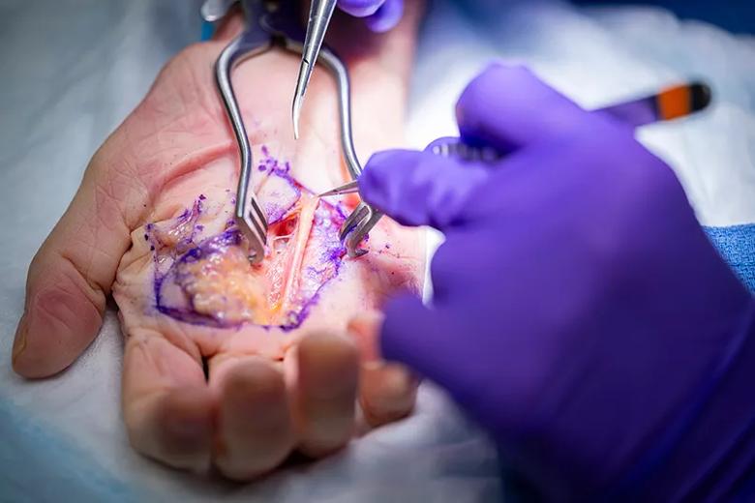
From one end to the other, the metal surgical instrument at (x=484, y=154) is roughly 13 cm.
